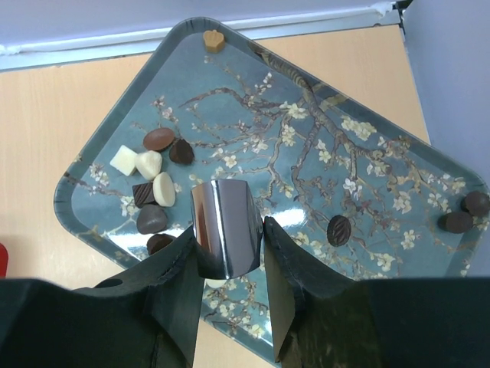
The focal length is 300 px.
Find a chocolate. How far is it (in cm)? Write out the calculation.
Location: (339, 230)
Edges: (339, 215), (339, 245)
Span in pixels = 245 − 215 = 30 px
True span ≈ 3.4 cm
Distance = focal length × true span ÷ span in pixels = 300 × 3.4 ÷ 30 = 34.0 cm
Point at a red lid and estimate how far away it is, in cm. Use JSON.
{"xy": [4, 256], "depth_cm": 33.8}
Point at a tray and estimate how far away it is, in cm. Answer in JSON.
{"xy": [243, 105], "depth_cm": 37.5}
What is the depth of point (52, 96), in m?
0.376
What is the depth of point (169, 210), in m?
0.351
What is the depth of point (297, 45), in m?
0.398
